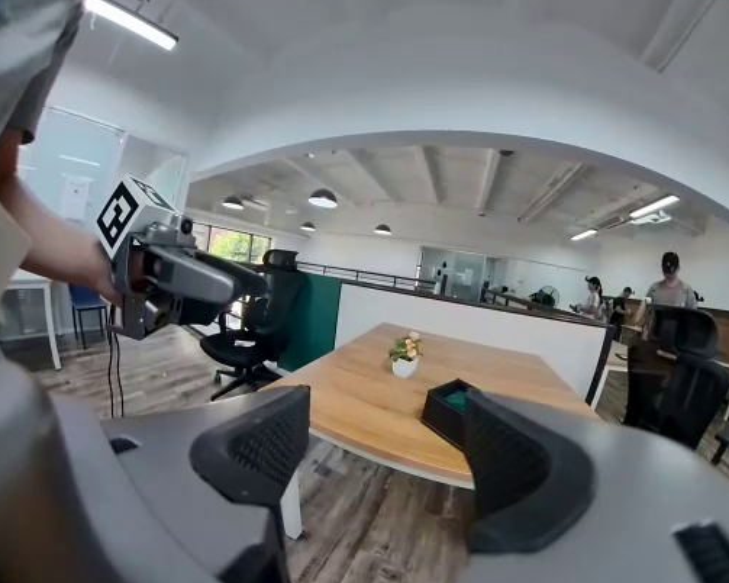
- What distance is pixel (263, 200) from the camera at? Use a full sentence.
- The range from the camera to pixel (263, 200) is 5.84 meters.
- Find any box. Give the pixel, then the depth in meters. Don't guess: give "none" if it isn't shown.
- (447, 409), 0.44 meters
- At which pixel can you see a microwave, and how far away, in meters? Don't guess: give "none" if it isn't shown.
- none
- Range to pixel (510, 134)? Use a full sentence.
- The distance between the lens and pixel (510, 134) is 1.10 meters.
